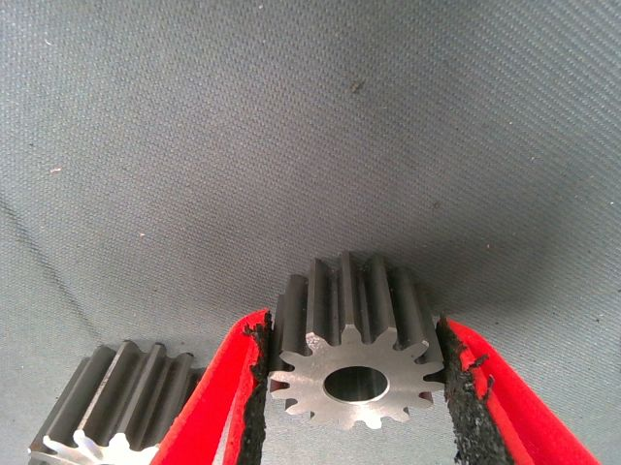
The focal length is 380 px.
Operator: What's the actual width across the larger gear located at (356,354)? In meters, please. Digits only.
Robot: 0.038
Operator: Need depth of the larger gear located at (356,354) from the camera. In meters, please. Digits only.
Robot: 0.078
